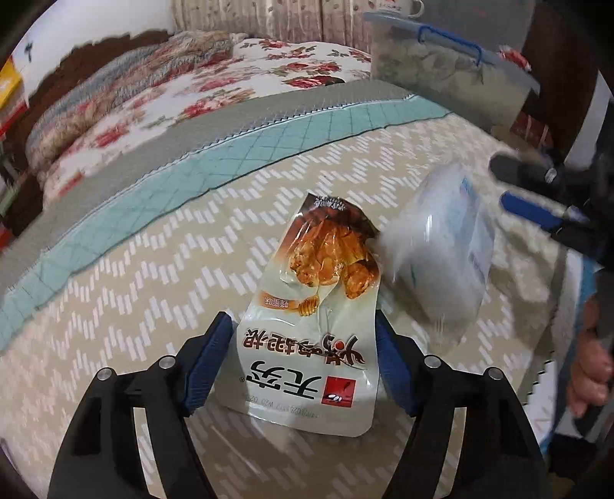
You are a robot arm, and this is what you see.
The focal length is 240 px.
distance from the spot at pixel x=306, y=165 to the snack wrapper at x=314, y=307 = 5.4 inches
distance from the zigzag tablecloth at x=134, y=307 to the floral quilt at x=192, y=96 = 29.6 inches
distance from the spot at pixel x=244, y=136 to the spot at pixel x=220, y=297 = 7.9 inches
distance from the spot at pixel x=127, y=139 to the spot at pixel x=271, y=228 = 24.1 inches
